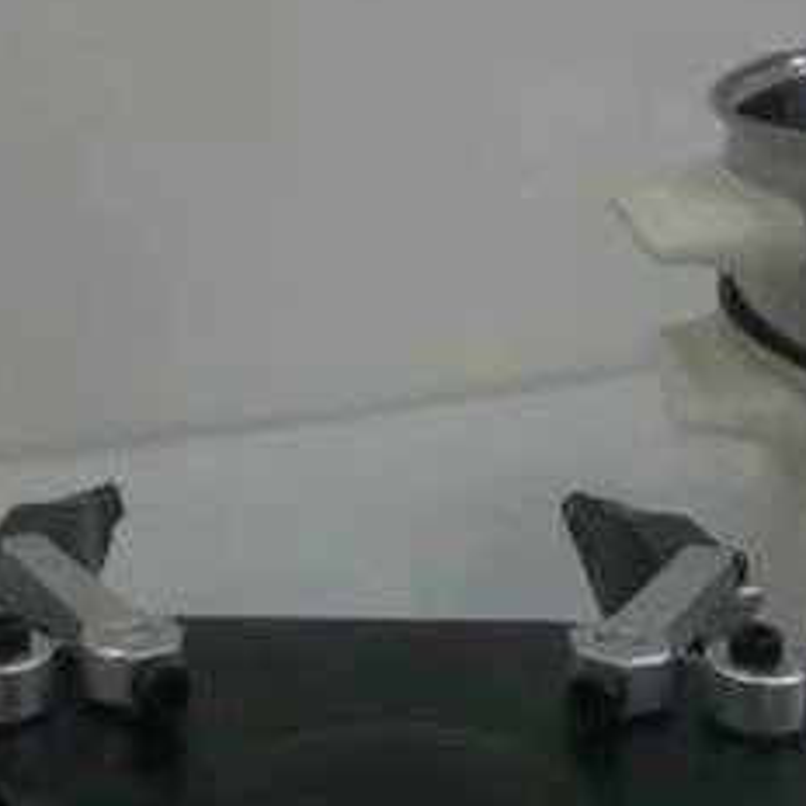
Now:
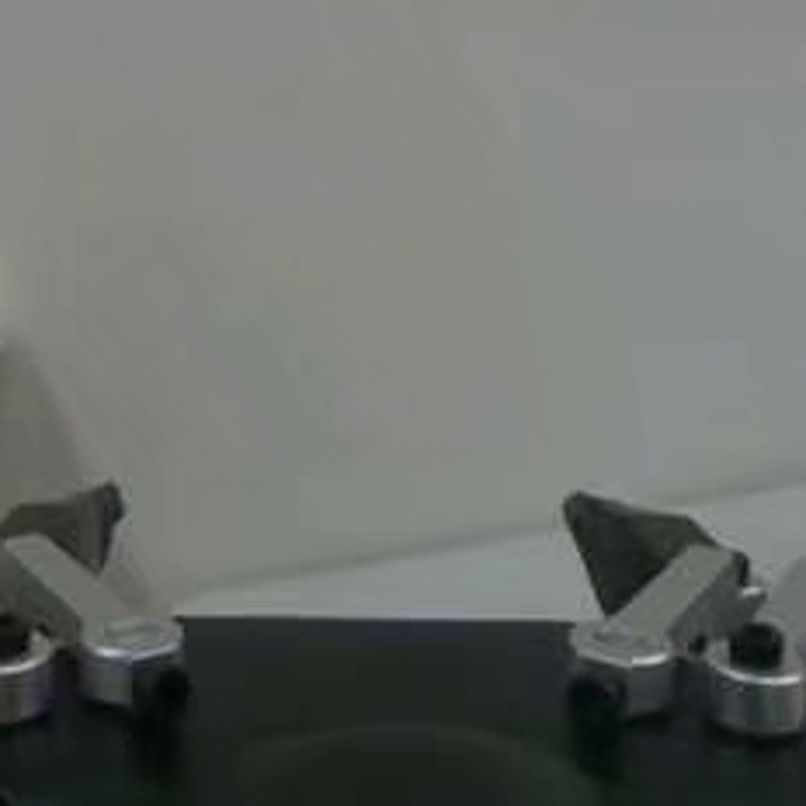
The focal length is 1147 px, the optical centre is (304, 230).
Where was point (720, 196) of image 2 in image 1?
[500, 103]
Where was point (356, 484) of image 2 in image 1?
[135, 361]
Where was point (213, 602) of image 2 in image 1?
out of view
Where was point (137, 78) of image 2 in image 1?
out of view
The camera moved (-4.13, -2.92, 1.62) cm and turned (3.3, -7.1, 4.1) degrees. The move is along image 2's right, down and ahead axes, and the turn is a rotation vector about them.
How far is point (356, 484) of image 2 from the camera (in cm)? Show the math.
Same point in image 1: (135, 361)
Lens distortion: small
Without the rotation = (135, 361) rotated by (-3.3, 7.1, -4.1) degrees = (290, 434)
Disparity in x = 290 - 356 = -66 px
Pixels from centre = 290 - 304 = -14 px
Depth = (focal length * move right - pixels from centre * move ahead) / disparity = (1147 * (-4.13) - (-14) * 1.62) / (-66) = (-4737.11 - (-22.68)) / (-66) = -4714.43 / (-66) = 71.4 cm
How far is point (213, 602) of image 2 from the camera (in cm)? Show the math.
Same point in image 1: out of view, so can't triangulate
Depth ≈ 72.0 cm
